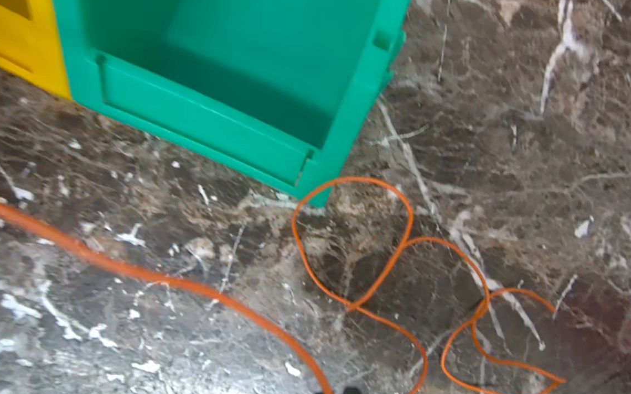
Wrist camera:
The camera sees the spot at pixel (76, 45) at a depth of 15.0 cm.
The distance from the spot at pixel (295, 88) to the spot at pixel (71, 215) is 13.1 cm.
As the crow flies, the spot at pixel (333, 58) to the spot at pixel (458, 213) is 10.7 cm.
